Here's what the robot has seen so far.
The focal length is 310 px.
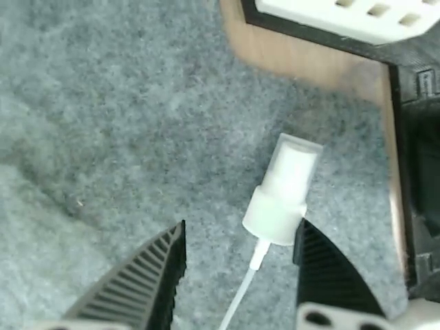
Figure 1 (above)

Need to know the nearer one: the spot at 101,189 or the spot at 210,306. spot at 101,189
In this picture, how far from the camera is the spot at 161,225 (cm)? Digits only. 15.1
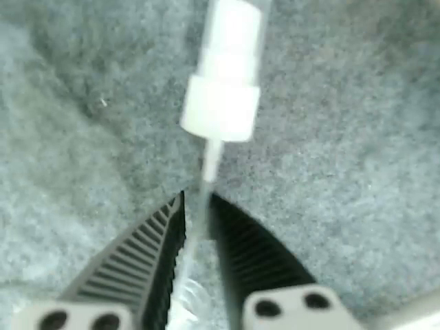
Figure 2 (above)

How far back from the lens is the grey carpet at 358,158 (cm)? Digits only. 11.6
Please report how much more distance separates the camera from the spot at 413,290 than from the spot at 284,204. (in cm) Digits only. 2.1
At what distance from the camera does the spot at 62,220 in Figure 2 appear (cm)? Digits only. 12.8
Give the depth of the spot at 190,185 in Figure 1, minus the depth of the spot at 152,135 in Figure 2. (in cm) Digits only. 3.1
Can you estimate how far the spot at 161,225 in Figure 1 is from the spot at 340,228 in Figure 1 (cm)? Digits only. 8.7
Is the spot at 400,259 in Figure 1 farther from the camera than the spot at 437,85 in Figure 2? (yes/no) yes
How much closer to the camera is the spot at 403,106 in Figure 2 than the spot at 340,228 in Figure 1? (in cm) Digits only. 4.4
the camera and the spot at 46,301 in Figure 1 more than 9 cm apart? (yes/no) yes
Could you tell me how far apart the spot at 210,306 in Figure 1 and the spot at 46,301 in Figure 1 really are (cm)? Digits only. 9.1
